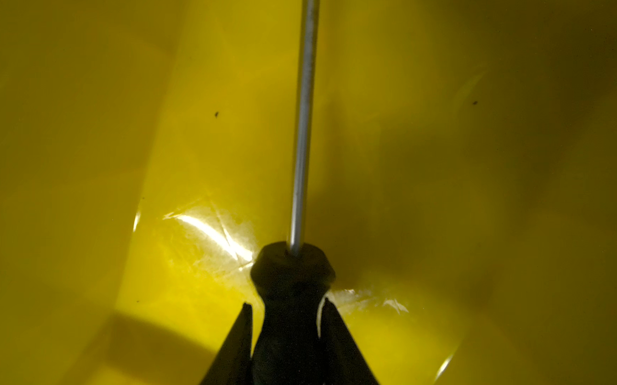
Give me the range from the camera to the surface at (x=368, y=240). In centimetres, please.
10.8
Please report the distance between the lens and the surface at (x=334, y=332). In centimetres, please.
7.9
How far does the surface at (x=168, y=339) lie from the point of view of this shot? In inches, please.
4.7
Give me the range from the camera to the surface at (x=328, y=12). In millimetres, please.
88
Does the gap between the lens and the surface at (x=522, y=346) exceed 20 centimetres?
nope
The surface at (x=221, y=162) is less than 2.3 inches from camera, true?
nope
